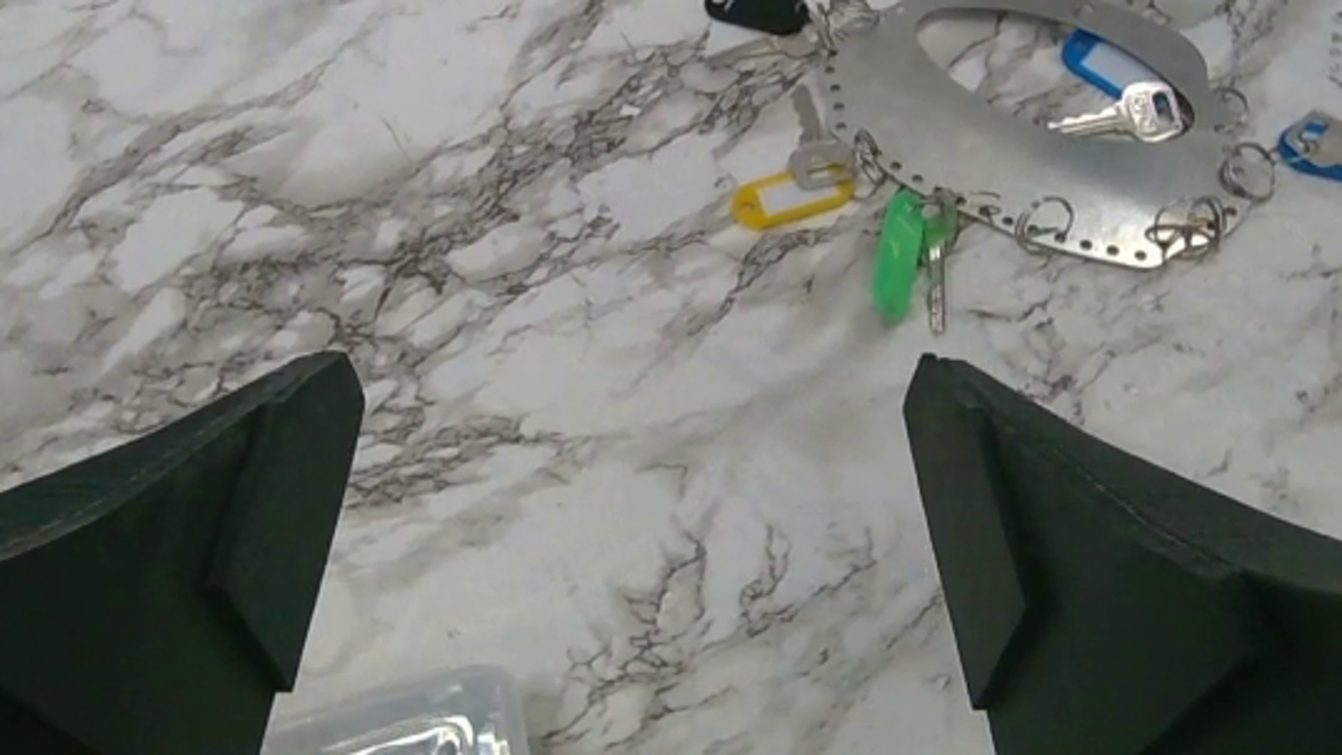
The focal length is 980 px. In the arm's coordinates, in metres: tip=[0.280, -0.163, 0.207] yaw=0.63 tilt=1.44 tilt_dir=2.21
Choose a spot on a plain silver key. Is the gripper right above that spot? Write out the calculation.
Plain silver key: pixel (1335, 146)
Where the gripper would land: (722, 638)
Gap right in the image ~ 0.241 m
Gap up in the image ~ 0.169 m
Image right, in the arm's axes = (cos(yaw), sin(yaw)) = (cos(0.63), sin(0.63)) = (0.808, 0.589)
Image up, in the arm's axes = (-sin(yaw), cos(yaw)) = (-0.589, 0.808)
Move = gap right * image right + gap up * image up = 0.241 * (0.808, 0.589) + 0.169 * (-0.589, 0.808) = (0.095, 0.279) m
New position = tip + move = (0.280, -0.163) + (0.095, 0.279) = (0.375, 0.116) m
Length of the move = sqrt(0.095**2 + 0.279**2) = 0.295 m
Lined up (within 0.02 m)? 0.295 >= 0.02, so no
